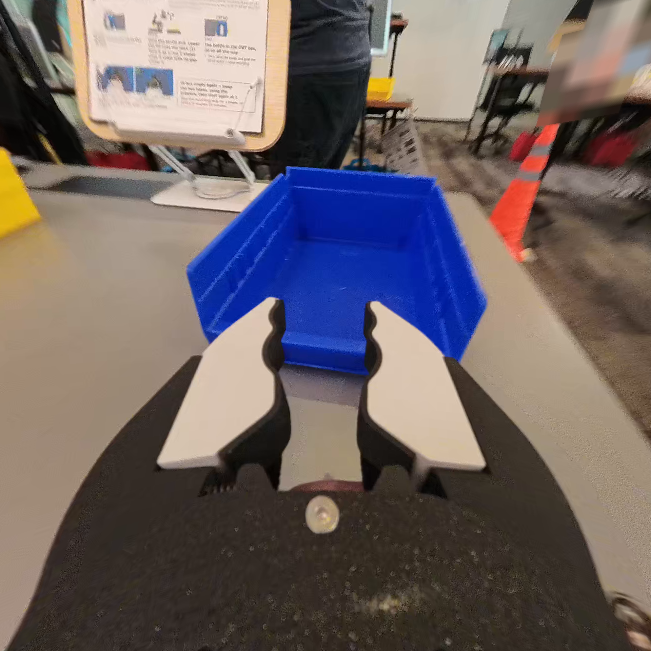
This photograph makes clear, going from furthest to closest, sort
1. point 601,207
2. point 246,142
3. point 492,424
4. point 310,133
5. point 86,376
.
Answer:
point 601,207, point 310,133, point 246,142, point 86,376, point 492,424

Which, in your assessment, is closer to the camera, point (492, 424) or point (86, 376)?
point (492, 424)

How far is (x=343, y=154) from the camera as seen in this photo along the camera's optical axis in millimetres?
1189

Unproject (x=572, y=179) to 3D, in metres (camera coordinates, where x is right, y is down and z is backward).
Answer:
(2.646, -1.568, -2.926)

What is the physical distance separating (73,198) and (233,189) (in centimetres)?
32.2

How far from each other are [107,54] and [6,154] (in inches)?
8.75

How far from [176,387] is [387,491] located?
2.47 inches

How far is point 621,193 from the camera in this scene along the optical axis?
8.522ft

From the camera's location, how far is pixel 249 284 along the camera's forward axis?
292 millimetres

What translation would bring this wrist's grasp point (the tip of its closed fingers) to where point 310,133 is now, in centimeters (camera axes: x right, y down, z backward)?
(-5.8, -73.1, -91.1)

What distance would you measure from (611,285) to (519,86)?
3225 mm

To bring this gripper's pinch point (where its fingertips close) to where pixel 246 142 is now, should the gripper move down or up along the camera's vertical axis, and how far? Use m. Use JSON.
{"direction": "up", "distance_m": 0.282}

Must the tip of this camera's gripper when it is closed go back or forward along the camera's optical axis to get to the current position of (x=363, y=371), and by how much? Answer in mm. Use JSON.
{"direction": "forward", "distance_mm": 91}

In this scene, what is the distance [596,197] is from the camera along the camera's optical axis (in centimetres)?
255.3

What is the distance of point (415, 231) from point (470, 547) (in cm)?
42.0

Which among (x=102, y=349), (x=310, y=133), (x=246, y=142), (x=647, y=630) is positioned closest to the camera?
(x=647, y=630)

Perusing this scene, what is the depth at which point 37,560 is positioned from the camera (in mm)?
161

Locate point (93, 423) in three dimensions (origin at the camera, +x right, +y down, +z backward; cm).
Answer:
(-18.8, 8.0, -22.2)

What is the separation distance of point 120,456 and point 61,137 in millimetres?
1744

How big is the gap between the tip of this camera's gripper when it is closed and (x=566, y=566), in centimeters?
11.7

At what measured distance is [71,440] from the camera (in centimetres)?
21.1

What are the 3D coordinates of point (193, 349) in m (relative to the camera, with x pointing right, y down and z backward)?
(-0.135, 0.025, -0.280)

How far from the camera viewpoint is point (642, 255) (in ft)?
5.83

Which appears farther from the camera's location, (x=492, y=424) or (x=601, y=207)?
(x=601, y=207)

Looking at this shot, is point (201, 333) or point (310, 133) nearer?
point (201, 333)

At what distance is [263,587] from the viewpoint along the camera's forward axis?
0.135ft

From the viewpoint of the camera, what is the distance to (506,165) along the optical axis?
10.829 feet
